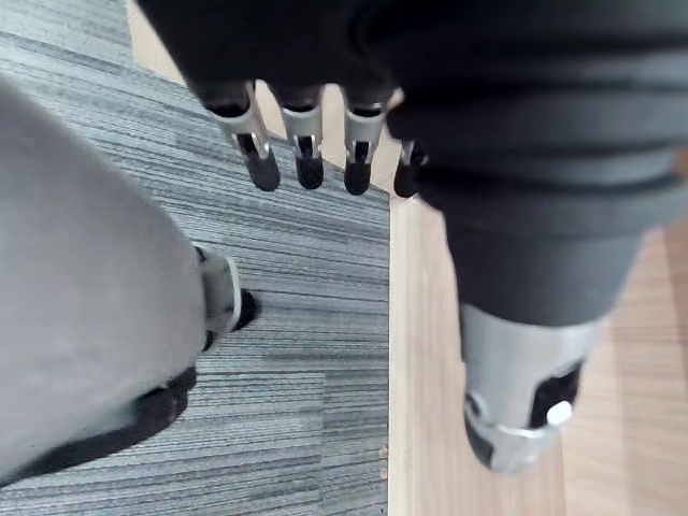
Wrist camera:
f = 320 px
From the look of it, the point at (357, 404) is 51 centimeters from the camera.
The point at (79, 362) and the point at (146, 247) are 3 centimeters apart.
The depth of the point at (181, 162) is 45 centimeters.
From the point at (357, 404) to the point at (460, 276) it is 49 centimeters.
Straight-line distance, the point at (238, 460) to the point at (556, 139): 49 centimeters.
The estimated depth of the point at (460, 276) from the camera is 6 centimeters.
